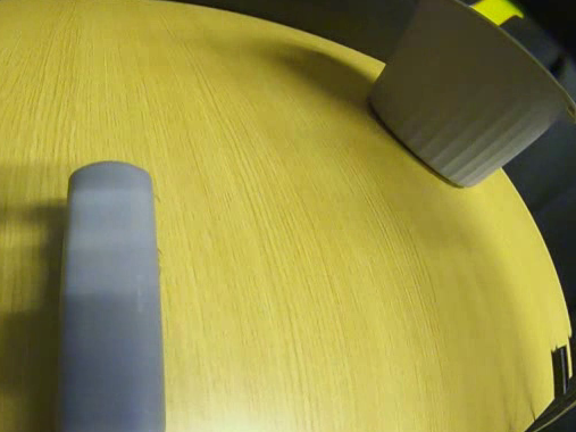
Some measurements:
farther item, the spot at pixel (273, 192) vs the spot at pixel (255, 327):
spot at pixel (273, 192)
farther item, the grey small broom located at (110, 316) vs the yellow wooden desktop located at (317, 339):
yellow wooden desktop
farther item, the spot at pixel (300, 202) vs the spot at pixel (224, 275):
spot at pixel (300, 202)
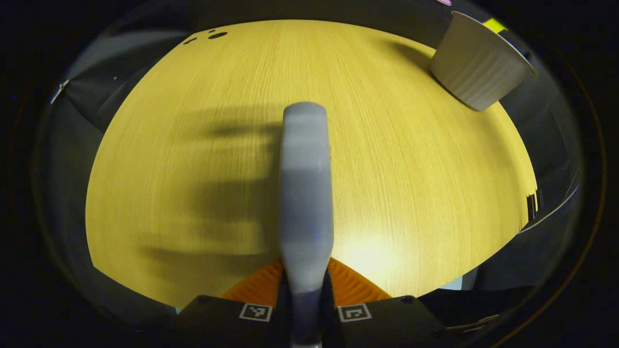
farther item, the spot at pixel (315, 136) vs the spot at pixel (246, 142):
spot at pixel (246, 142)
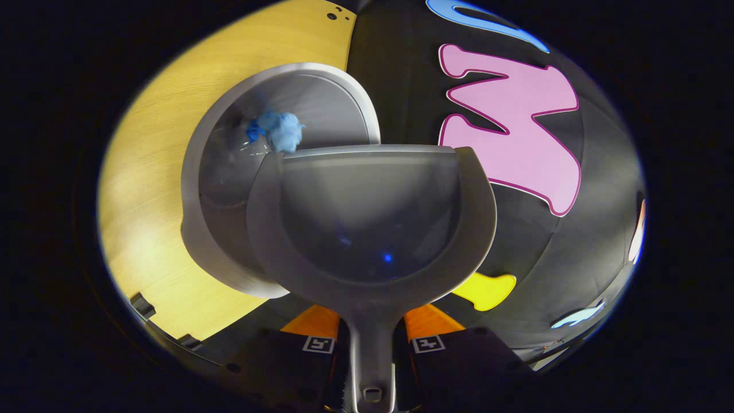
farther item, the spot at pixel (325, 198) vs the spot at pixel (459, 127):
spot at pixel (459, 127)
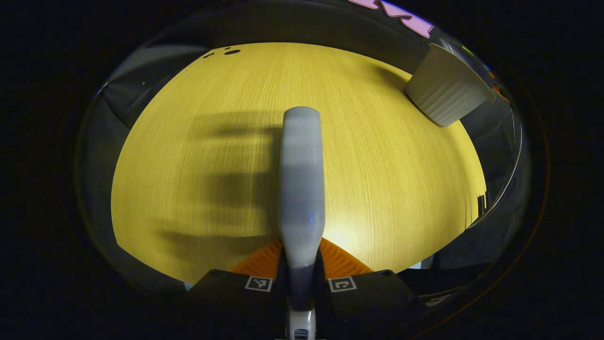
farther item, the counter located at (198, 118) vs the broom located at (302, 180):
counter
